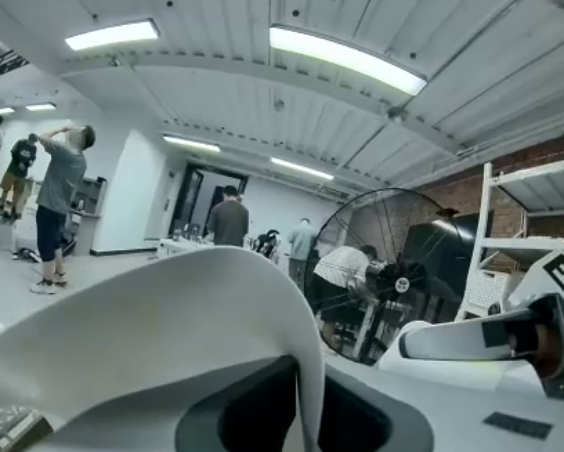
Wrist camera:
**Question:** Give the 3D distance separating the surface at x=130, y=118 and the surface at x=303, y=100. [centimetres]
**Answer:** 317.2 cm

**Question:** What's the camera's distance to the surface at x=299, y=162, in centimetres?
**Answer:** 413.9 cm

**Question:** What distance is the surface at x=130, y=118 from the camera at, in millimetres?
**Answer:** 3294 mm

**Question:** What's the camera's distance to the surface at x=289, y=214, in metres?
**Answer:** 5.290 m

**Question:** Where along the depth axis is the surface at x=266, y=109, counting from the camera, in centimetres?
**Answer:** 301.1 cm

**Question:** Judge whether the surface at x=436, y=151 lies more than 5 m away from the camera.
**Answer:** no

